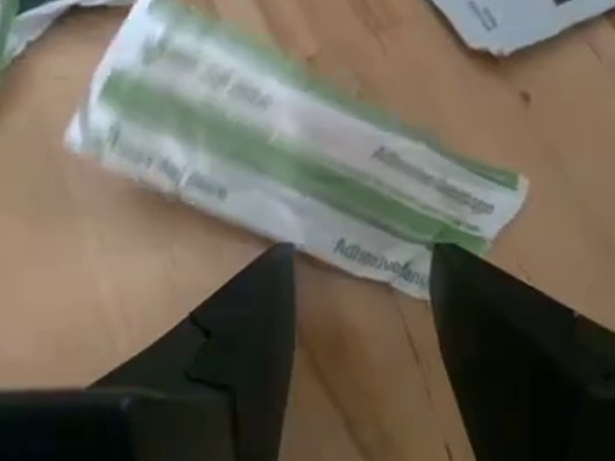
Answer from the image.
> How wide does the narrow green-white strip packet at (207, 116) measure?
3.2 centimetres
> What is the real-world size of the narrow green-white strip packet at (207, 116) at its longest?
8.4 centimetres
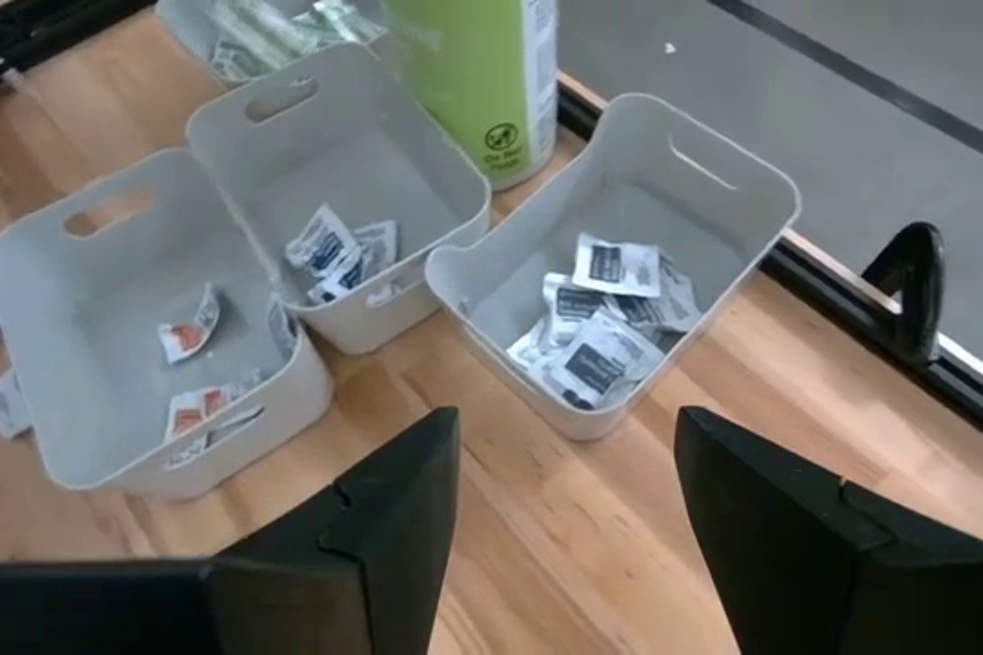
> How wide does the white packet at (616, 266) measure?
5.4 centimetres
